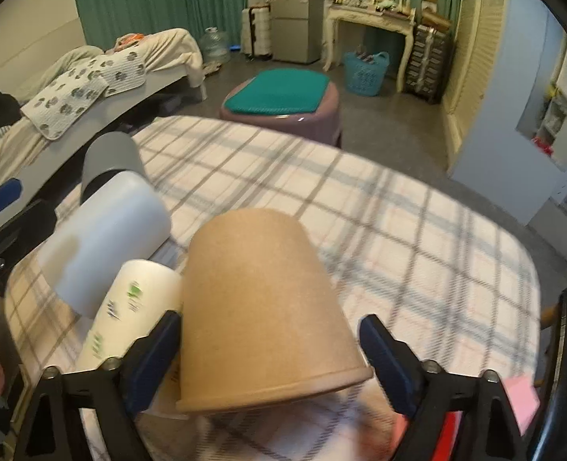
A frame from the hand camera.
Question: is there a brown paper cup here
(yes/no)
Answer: Yes.

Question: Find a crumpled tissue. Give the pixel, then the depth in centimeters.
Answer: Not found.

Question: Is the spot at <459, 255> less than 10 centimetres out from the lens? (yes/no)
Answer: No.

